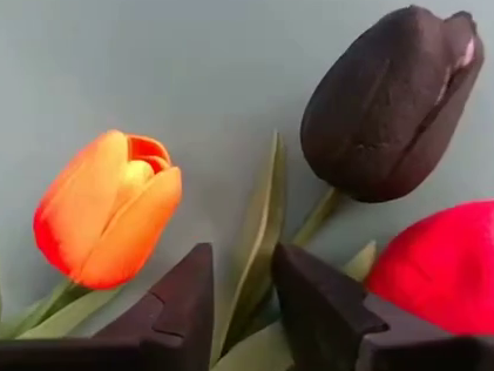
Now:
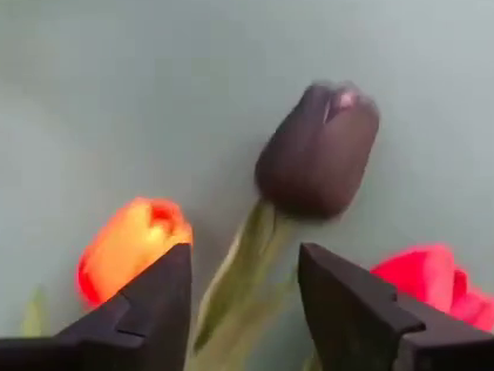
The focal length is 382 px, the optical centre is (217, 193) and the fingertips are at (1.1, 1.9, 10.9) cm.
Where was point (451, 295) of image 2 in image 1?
out of view
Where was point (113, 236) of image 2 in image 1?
[80, 175]
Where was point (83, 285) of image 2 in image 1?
[41, 234]
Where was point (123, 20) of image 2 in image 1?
out of view
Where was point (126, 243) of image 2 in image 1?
[97, 182]
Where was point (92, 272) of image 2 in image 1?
[52, 217]
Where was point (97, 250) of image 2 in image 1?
[61, 189]
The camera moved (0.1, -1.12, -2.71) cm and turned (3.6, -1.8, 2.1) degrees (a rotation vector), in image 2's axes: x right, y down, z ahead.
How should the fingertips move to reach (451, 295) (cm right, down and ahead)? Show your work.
Match in image 1: out of view, so can't triangulate
Depth by eye ≈ 9.3 cm
Right of the camera = (x − centre x) × depth / focal length = (451 − 217) × 9.3 / 382 = 5.7 cm
Down from the camera = (y − centre y) × depth / focal length = (295 − 193) × 9.3 / 382 = 2.5 cm
Offset = (right, down, depth) − fingertips = (5.7, 2.5, 9.3) − (1.1, 1.9, 10.9) = (4.6, 0.6, -1.6) cm
Would closing now pinch that exact spot? maybe
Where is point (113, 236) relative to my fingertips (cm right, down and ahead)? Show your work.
Match in image 1: (80, 175)
Lens distortion: small
With the camera's turn undone = (80, 175) rotated by (-3.6, 1.8, -2.1) degrees = (93, 204)
Parallax in y = 204 − 236 = -32 px
Pixels from centre = 204 − 193 = 11 px
Depth = (focal length × move down − pixels from centre × move ahead) / parallax = (382 × (-1.12) − 11 × (-2.71)) / (-32) = (-427.84 − (-29.81)) / (-32) = -398.03 / (-32) = 12.4 cm
Right of the camera = (x − centre x) × depth / focal length = (113 − 217) × 12.4 / 382 = -3.4 cm
Down from the camera = (y − centre y) × depth / focal length = (236 − 193) × 12.4 / 382 = 1.4 cm
Offset = (right, down, depth) − fingertips = (-3.4, 1.4, 12.4) − (1.1, 1.9, 10.9) = (-4.5, -0.5, 1.5) cm
Would closing now pinch that exact spot? no
